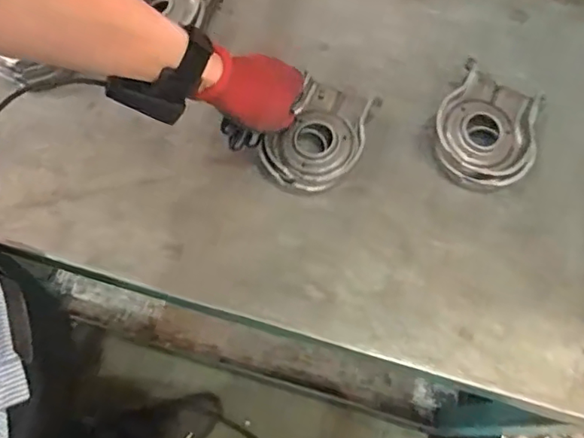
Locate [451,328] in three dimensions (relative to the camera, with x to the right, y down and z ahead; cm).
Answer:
(15.3, 10.5, 52.8)

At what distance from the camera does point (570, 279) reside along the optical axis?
539 millimetres

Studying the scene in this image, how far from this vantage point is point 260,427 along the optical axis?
3.938 feet

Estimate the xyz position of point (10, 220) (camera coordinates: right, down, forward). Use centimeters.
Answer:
(-30.3, 0.2, 56.8)

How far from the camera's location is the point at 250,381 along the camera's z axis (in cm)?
123.3

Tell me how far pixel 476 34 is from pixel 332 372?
2.285 feet

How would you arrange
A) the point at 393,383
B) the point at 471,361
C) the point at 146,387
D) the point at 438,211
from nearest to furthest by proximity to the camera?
the point at 471,361 < the point at 438,211 < the point at 393,383 < the point at 146,387

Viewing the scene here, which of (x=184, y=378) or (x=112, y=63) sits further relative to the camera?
(x=184, y=378)

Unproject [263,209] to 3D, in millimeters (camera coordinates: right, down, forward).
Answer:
(-31, -11, 571)

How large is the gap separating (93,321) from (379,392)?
2.016 ft

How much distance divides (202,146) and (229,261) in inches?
5.41

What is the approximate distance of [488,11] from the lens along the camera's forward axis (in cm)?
68.3

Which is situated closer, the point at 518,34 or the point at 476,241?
the point at 476,241

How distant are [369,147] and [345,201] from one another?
0.232 ft

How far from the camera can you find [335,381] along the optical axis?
3.550 ft

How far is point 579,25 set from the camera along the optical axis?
66.7 centimetres

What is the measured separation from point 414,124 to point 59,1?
398 mm

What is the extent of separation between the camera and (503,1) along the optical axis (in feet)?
2.253

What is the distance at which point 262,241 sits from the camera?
1.835ft

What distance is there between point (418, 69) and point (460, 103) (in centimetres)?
8.3

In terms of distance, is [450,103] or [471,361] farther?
[450,103]

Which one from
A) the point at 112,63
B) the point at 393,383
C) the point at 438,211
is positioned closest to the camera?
the point at 112,63

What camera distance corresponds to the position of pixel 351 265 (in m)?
0.556
